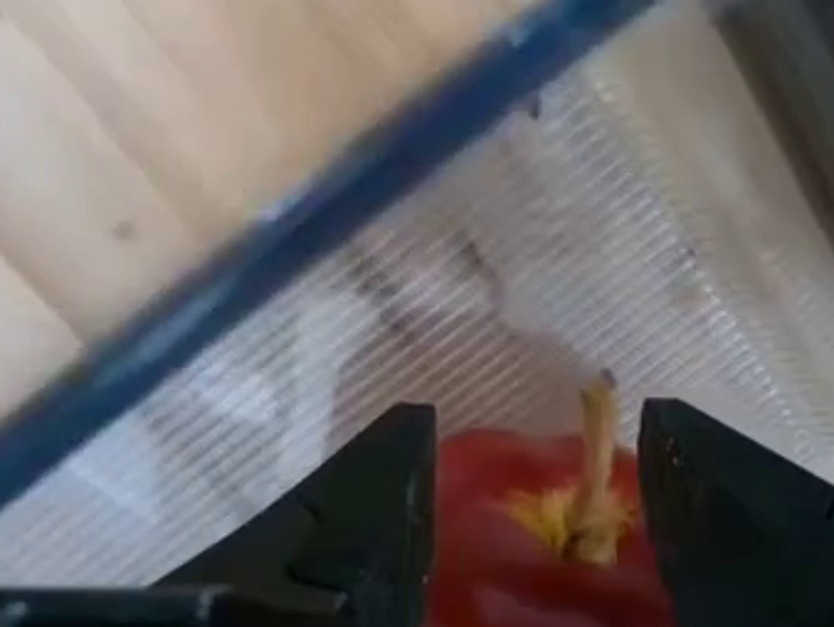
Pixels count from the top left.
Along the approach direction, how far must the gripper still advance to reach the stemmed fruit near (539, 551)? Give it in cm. approx. 1.5 centimetres
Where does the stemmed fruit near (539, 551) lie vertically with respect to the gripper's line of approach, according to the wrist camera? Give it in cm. down by 3.4 centimetres
